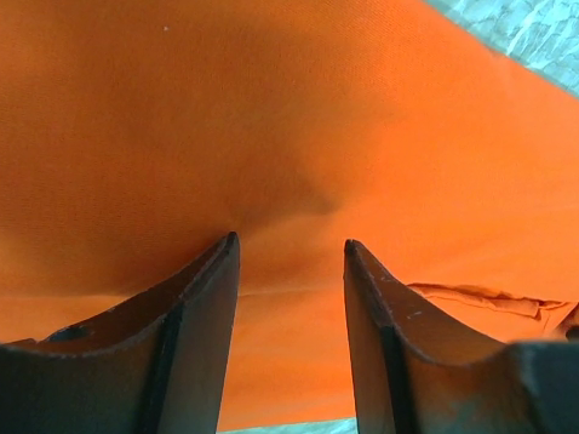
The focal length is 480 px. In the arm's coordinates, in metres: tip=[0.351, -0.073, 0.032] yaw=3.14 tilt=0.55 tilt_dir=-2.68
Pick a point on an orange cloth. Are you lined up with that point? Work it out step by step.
Orange cloth: pixel (161, 74)
Spot straight below the gripper: (275, 226)
Error right in the image ≈ -0.026 m
Error up in the image ≈ 0.057 m
Image right, in the arm's axes = (cos(yaw), sin(yaw)) = (cos(3.14), sin(3.14)) = (-1.000, 0.002)
Image up, in the arm's axes = (-sin(yaw), cos(yaw)) = (-0.002, -1.000)
Move = error right · image right + error up · image up = -0.026 · (-1.000, 0.002) + 0.057 · (-0.002, -1.000) = (0.026, -0.057) m
Goal = tip + move = (0.351, -0.073) + (0.026, -0.057) = (0.377, -0.130) m
Distance to move = √(0.026² + (-0.057)²) = 0.063 m
Lined up (within 0.02 m)? 0.063 ≥ 0.02, so no
